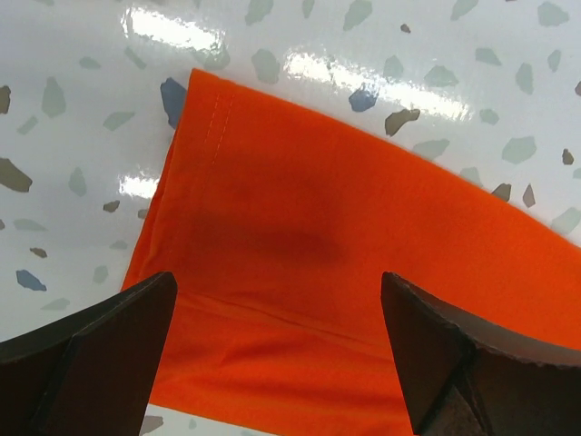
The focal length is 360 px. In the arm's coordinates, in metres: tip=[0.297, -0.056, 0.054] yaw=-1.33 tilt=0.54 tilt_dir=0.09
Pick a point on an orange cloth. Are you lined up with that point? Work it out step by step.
Orange cloth: at (283, 211)
Going straight down, the gripper lands at: (272, 245)
Error right in the picture ≈ 0.006 m
Error up in the picture ≈ 0.018 m
Picture right, in the arm's axes = (cos(yaw), sin(yaw)) = (cos(-1.33), sin(-1.33)) = (0.238, -0.971)
Picture up, in the arm's axes = (-sin(yaw), cos(yaw)) = (0.971, 0.238)
Move = error right × picture right + error up × picture up = 0.006 × (0.238, -0.971) + 0.018 × (0.971, 0.238) = (0.019, -0.002) m
Goal = tip + move = (0.297, -0.056) + (0.019, -0.002) = (0.316, -0.058) m
Distance to move = √(0.019² + (-0.002)²) = 0.019 m
Lined up (within 0.02 m)? 0.019 < 0.02, so yes
